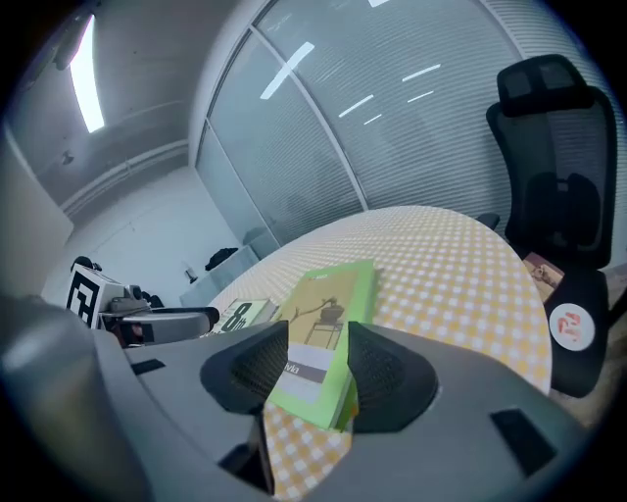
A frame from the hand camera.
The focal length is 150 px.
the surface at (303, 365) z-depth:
5 inches
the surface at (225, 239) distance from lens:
90 inches
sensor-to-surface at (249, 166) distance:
48 inches
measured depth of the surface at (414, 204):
27 inches
